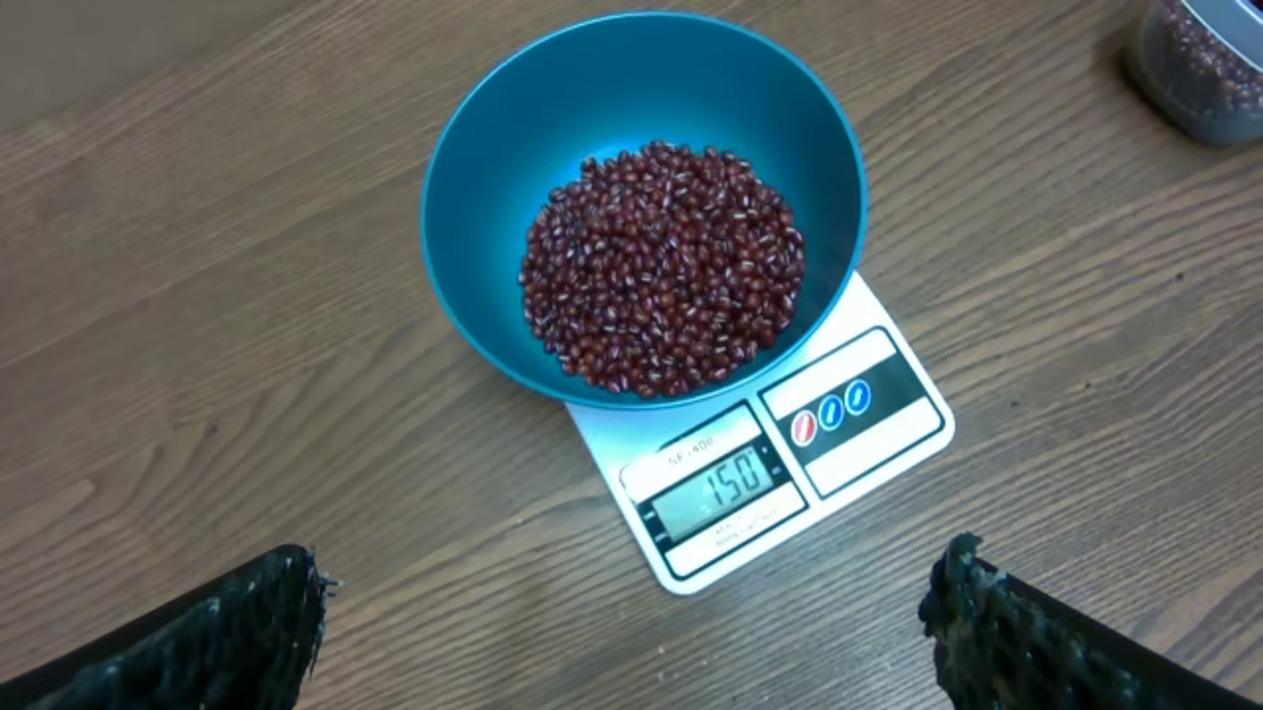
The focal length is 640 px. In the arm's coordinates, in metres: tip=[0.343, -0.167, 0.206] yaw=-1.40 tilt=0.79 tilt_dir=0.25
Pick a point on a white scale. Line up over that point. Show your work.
White scale: pixel (731, 470)
Going straight down, the gripper lands at: (669, 580)
Gap right in the image ≈ 0.028 m
Gap up in the image ≈ 0.047 m
Image right, in the arm's axes = (cos(yaw), sin(yaw)) = (cos(-1.40), sin(-1.40)) = (0.170, -0.985)
Image up, in the arm's axes = (-sin(yaw), cos(yaw)) = (0.985, 0.170)
Move = gap right × image right + gap up × image up = 0.028 × (0.170, -0.985) + 0.047 × (0.985, 0.170) = (0.051, -0.020) m
Goal = tip + move = (0.343, -0.167) + (0.051, -0.020) = (0.394, -0.187) m
Length of the move = √(0.051² + (-0.020)²) = 0.055 m
Already lined up (within 0.02 m)? 0.055 ≥ 0.02, so no
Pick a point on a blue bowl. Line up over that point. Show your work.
Blue bowl: pixel (638, 77)
Going straight down, the gripper lands at: (669, 580)
Gap right in the image ≈ -0.009 m
Gap up in the image ≈ 0.213 m
Image right, in the arm's axes = (cos(yaw), sin(yaw)) = (cos(-1.40), sin(-1.40)) = (0.170, -0.985)
Image up, in the arm's axes = (-sin(yaw), cos(yaw)) = (0.985, 0.170)
Move = gap right × image right + gap up × image up = -0.009 × (0.170, -0.985) + 0.213 × (0.985, 0.170) = (0.208, 0.045) m
Goal = tip + move = (0.343, -0.167) + (0.208, 0.045) = (0.551, -0.122) m
Length of the move = √(0.208² + 0.045²) = 0.213 m
Already lined up (within 0.02 m)? 0.213 ≥ 0.02, so no
